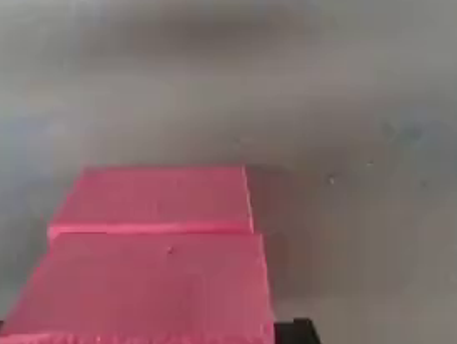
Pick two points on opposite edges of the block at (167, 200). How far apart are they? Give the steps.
True span ≈ 6.1 cm
Edges: (64, 204), (249, 198)
Span in the image = √((249 - 64)² + (204 - 198)²) = 185 px
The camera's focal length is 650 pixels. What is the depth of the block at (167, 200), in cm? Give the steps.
Depth = focal length × true span / span in the image = 650 × 6.1 / 185 = 21.4 cm
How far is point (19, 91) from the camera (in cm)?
24.3
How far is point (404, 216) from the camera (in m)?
0.25
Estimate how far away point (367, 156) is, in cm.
24.7
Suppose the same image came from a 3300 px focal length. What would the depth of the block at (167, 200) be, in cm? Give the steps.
Depth = focal length × true span / span in the image = 3300 × 6.1 / 185 = 108.8 cm
